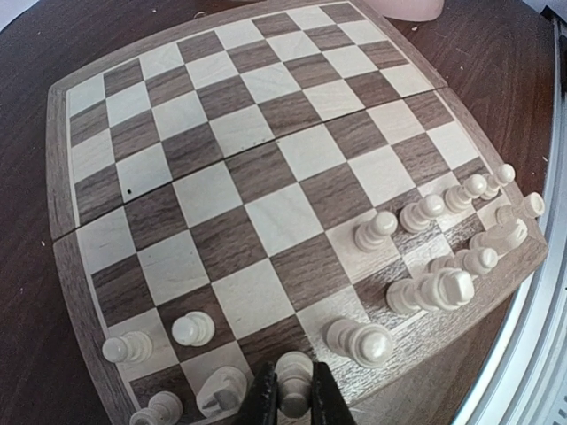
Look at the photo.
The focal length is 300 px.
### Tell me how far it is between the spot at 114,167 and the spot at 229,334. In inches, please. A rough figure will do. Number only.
5

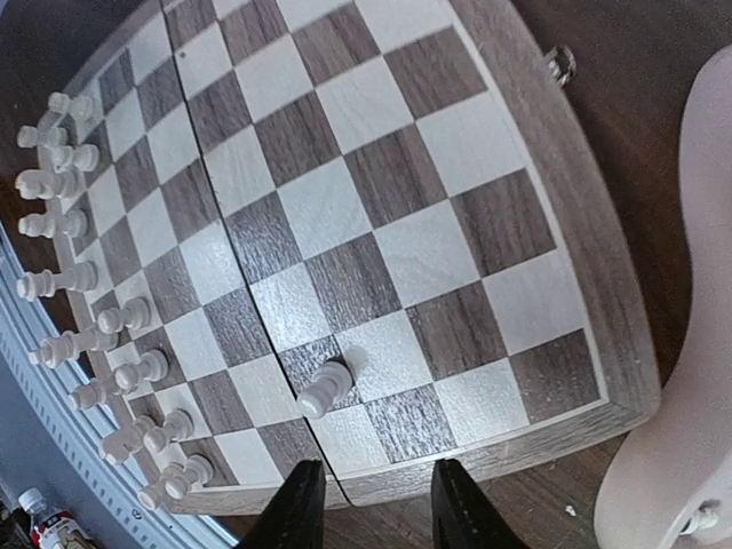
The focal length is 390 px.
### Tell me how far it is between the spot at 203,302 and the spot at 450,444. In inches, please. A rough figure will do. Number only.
5

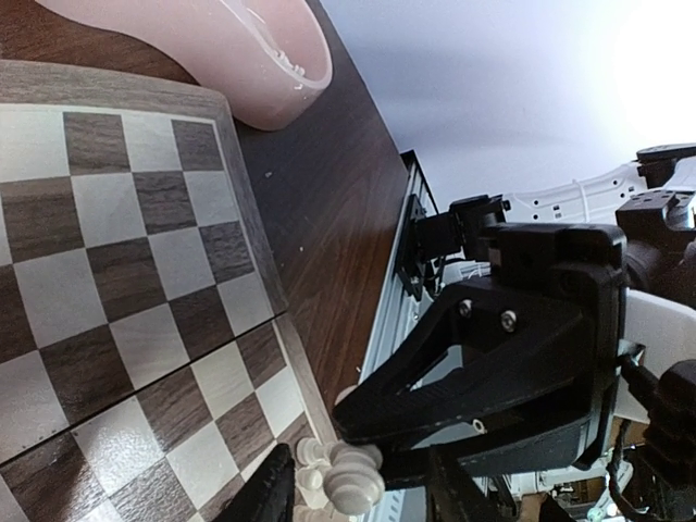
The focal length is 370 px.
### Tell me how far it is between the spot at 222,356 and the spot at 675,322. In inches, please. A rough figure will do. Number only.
7

